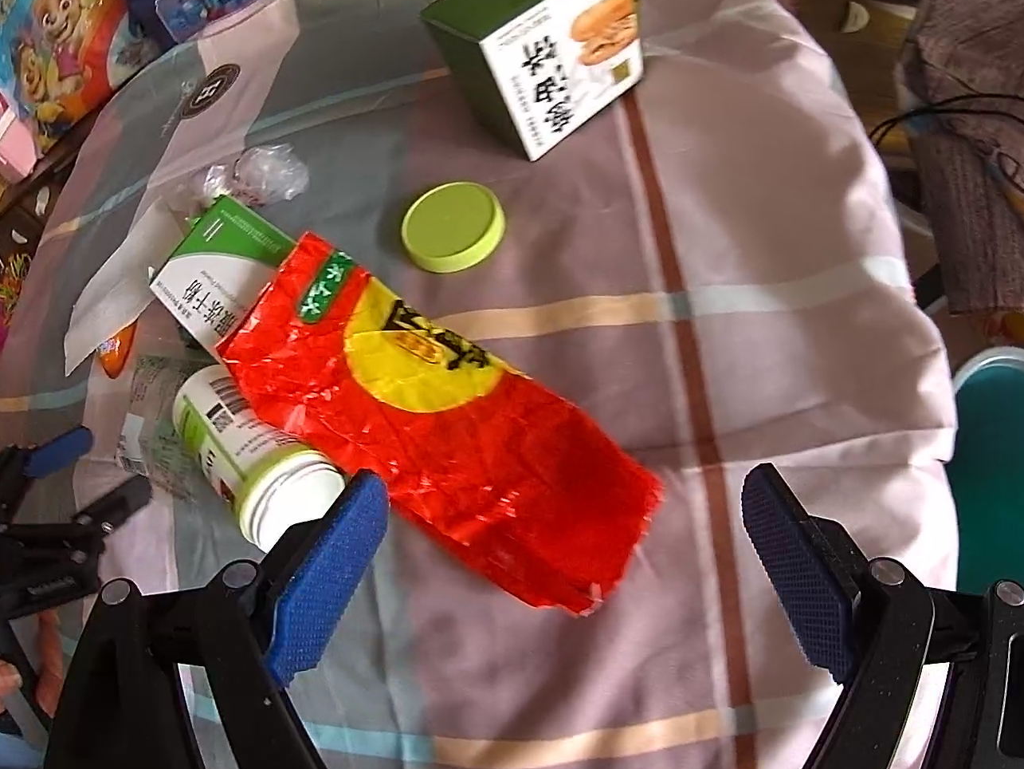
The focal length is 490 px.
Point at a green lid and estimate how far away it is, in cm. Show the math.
Pixel: (454, 226)
Edges: (404, 251), (500, 204)
Apparent size = √((500 - 404)² + (251 - 204)²) = 107 px
Real size ≈ 5.7 cm
Depth = focal length × real size / apparent size = 490 × 5.7 / 107 = 26.1 cm
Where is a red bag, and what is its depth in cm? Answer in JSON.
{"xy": [446, 404], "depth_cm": 20.4}
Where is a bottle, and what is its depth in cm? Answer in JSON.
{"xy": [255, 451], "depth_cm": 17.2}
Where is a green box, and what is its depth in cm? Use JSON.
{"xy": [542, 45], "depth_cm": 21.2}
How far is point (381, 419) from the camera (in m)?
0.198
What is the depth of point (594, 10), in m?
0.214
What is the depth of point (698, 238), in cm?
24.5
